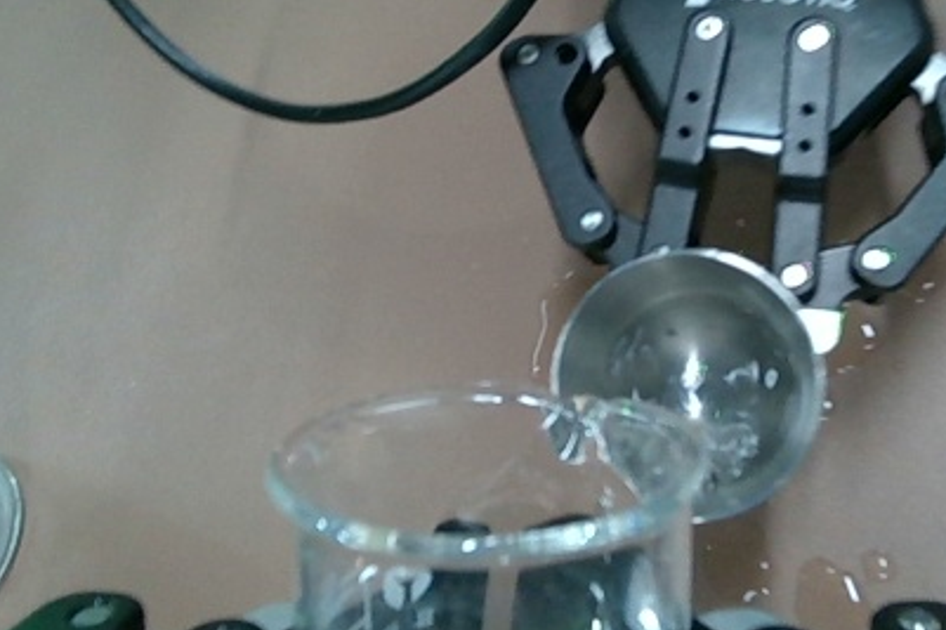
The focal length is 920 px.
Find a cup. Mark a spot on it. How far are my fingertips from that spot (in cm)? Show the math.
Where the fingertips would meet: at (530, 560), depth ≈ 16.4 cm
Cup: at (475, 588), depth ≈ 9.9 cm
Forward = object depth - fingertip depth = 9.9 - 16.4 = -6.5 cm
Right of the fingertips ≈ -0.2 cm
Down from the fingertips ≈ -2.1 cm
Total distance = √(forward² + right² + down²) = √((-6.5)² + (-0.2)² + (-2.1)²) = 6.8 cm
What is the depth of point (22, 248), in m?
0.432
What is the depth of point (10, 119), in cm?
46.9
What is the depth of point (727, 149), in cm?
21.0
